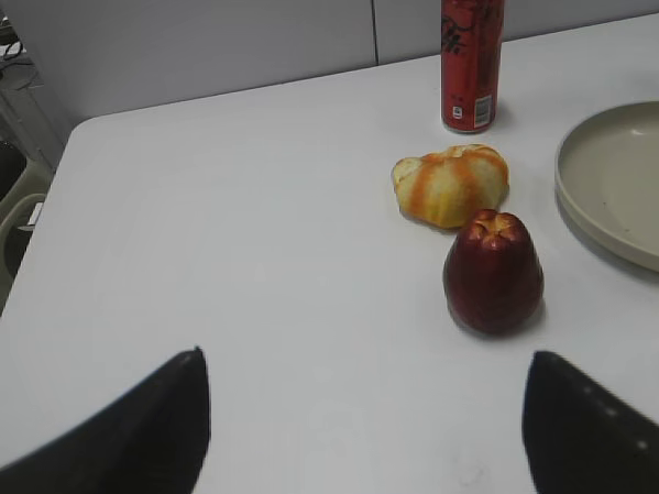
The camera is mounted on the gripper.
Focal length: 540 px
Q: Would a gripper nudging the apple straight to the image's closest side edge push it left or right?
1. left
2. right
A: 2
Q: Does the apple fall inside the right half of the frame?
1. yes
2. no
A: 1
